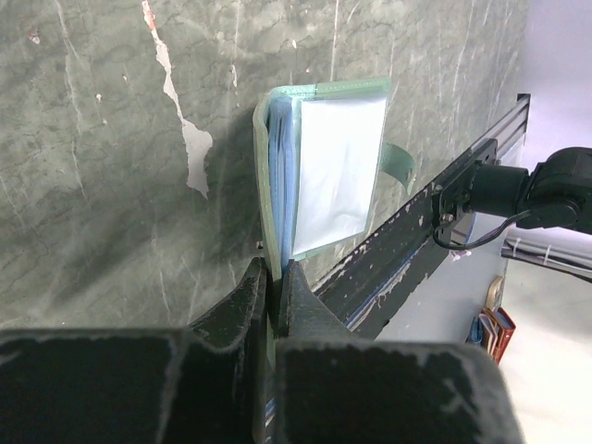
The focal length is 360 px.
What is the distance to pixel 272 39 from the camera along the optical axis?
7.68 inches

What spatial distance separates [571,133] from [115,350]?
77.7 cm

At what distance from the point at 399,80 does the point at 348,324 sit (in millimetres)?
213

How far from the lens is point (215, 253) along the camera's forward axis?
0.199 meters

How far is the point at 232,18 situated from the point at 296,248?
0.402ft

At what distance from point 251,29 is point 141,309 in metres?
0.150

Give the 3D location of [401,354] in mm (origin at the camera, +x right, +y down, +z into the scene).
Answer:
(10, 12, 34)

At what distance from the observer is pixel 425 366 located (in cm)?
3.3

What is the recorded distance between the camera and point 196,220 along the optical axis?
18.5 centimetres

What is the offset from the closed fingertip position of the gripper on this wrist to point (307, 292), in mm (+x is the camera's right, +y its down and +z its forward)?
(3, 2, -39)

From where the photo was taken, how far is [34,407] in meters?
0.030

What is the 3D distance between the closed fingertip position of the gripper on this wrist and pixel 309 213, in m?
0.059

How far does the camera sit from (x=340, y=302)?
0.307m

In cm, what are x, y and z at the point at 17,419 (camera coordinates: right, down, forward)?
(-2.3, 1.6, 2.9)

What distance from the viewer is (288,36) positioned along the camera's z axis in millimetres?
203

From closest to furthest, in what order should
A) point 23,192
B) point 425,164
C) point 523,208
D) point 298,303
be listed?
1. point 298,303
2. point 23,192
3. point 425,164
4. point 523,208

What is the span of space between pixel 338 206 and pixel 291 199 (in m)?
0.056

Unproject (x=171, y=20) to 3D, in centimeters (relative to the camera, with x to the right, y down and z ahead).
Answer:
(-5.3, -8.7, 15.4)

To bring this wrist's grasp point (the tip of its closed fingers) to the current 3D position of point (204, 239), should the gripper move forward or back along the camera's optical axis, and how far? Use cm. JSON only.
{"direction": "forward", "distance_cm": 4.2}

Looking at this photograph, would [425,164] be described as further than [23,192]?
Yes

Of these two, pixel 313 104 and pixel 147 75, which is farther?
pixel 313 104

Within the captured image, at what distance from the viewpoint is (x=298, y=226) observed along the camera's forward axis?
19.9 cm

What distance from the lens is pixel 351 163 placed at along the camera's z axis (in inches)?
8.41

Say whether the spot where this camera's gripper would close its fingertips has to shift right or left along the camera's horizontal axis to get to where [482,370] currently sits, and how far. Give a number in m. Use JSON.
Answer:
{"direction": "right", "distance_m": 0.016}

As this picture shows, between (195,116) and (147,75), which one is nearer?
(147,75)

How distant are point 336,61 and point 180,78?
0.117 meters

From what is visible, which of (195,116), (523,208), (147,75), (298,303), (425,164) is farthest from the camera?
(523,208)
